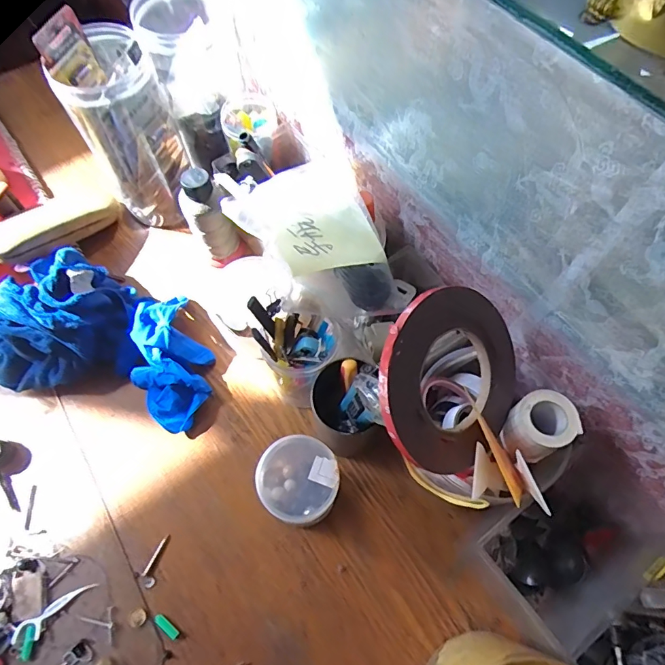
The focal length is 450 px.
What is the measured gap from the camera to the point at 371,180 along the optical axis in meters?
0.457

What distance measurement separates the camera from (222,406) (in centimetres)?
48.9

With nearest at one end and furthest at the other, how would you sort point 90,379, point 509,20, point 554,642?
point 509,20 → point 554,642 → point 90,379

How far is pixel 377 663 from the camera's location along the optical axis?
39.3cm

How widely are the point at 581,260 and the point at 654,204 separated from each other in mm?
61

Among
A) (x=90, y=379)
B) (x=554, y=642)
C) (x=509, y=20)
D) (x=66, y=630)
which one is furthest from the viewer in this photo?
(x=90, y=379)

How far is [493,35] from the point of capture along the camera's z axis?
27.4cm

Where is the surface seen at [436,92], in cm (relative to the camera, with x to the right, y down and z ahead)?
(7.7, -17.7, 33.5)

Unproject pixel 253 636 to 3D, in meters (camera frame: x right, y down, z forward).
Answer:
(-0.070, 0.268, 0.398)

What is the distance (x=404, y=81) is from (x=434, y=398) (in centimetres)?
28.3

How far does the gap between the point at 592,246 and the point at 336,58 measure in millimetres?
276

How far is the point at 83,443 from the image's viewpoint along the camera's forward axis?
47.0 centimetres

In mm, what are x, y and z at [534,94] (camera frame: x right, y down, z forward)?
(122, -144, 273)

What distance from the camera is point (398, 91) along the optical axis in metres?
0.363

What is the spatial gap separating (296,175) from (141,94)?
0.615 feet

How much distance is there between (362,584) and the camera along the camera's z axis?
42.2cm

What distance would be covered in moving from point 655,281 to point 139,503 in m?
0.469

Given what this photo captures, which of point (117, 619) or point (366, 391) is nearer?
point (366, 391)

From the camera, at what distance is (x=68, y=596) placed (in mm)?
406

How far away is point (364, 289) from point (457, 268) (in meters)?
0.101

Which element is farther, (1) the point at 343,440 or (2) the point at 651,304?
(1) the point at 343,440

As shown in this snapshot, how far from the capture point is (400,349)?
0.307 metres

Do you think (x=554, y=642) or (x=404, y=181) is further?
(x=404, y=181)
